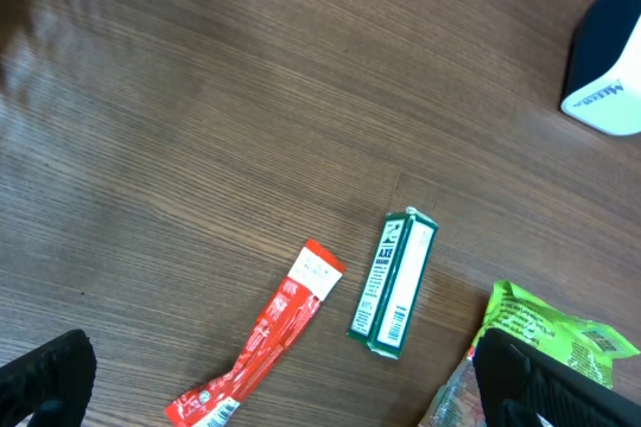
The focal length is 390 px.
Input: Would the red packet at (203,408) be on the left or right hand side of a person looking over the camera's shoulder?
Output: left
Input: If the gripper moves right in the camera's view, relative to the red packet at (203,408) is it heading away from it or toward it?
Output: away from it
